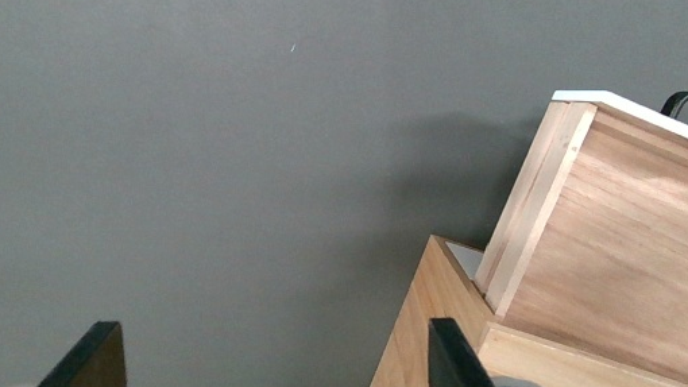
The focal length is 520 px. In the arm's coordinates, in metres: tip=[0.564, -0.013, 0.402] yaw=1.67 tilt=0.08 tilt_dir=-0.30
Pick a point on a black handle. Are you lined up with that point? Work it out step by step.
Black handle: pixel (677, 100)
Where the gripper would land: (313, 154)
Gap right in the image ~ 0.297 m
Gap up in the image ~ 0.059 m
Image right, in the arm's axes = (cos(yaw), sin(yaw)) = (cos(1.67), sin(1.67)) = (-0.099, 0.995)
Image up, in the arm's axes = (-sin(yaw), cos(yaw)) = (-0.995, -0.099)
Move = gap right * image right + gap up * image up = 0.297 * (-0.099, 0.995) + 0.059 * (-0.995, -0.099) = (-0.088, 0.290) m
New position = tip + move = (0.564, -0.013) + (-0.088, 0.290) = (0.476, 0.277) m
Distance to move = sqrt((-0.088)**2 + 0.290**2) = 0.303 m
Lined up (within 0.02 m)? 0.303 >= 0.02, so no
